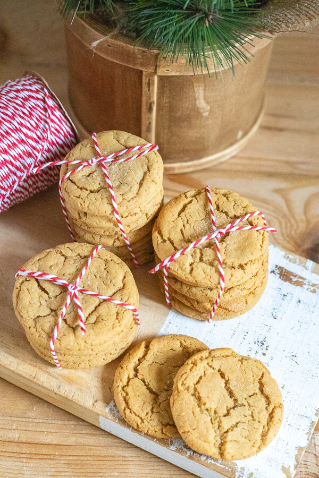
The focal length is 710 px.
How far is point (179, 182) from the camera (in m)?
0.631
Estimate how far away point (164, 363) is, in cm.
48.6
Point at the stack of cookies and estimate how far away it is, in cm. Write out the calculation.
Pixel: (198, 395)
Edge pixels: (117, 370), (281, 421)
Apparent size = √((281 − 117)² + (421 − 370)²) = 172 px
Real size ≈ 11.3 cm
Distance from the camera = focal length × real size ÷ apparent size = 710 × 11.3 ÷ 172 = 46.6 cm
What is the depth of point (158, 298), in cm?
53.5
